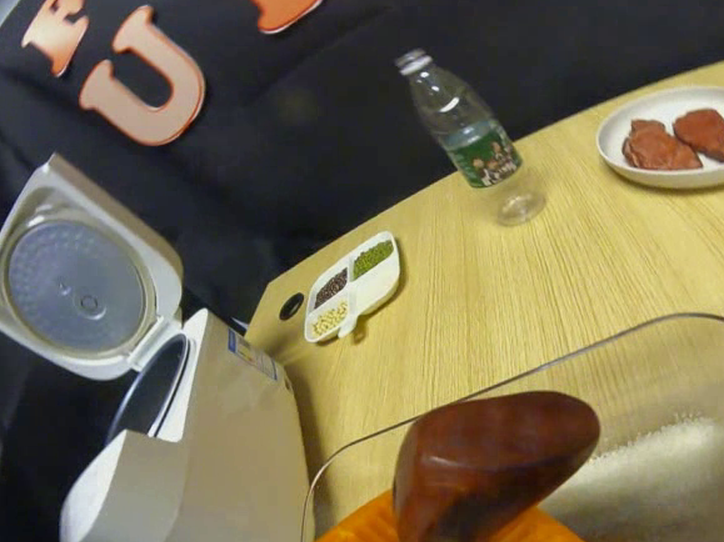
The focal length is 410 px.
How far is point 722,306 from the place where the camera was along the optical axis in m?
0.185

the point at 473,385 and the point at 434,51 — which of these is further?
the point at 434,51

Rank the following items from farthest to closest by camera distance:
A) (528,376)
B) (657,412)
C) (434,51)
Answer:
(434,51) → (528,376) → (657,412)

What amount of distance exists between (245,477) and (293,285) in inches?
20.71

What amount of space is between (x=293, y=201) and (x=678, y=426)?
28.03 inches

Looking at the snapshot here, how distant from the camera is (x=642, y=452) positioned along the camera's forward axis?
0.160 m

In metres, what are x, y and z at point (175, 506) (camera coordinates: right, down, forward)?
(-0.120, 0.150, 0.181)

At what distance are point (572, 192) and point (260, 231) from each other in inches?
23.49

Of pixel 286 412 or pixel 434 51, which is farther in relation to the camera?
pixel 434 51

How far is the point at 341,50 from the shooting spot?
53.5 centimetres

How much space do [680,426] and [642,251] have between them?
0.572ft

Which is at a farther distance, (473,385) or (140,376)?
(140,376)

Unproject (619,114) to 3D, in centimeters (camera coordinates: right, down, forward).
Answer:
(29.4, -22.6, 37.6)

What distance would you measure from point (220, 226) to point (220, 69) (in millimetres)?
357

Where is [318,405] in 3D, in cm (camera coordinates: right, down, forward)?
(-5.3, 16.6, 42.2)

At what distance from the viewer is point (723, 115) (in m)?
0.280

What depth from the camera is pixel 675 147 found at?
0.972 feet

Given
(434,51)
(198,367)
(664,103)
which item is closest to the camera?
(198,367)

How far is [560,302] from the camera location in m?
0.295

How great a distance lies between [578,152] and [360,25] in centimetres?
38.2

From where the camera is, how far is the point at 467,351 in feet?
1.081

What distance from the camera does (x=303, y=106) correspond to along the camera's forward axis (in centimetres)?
61.4

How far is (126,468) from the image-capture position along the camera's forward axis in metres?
0.174
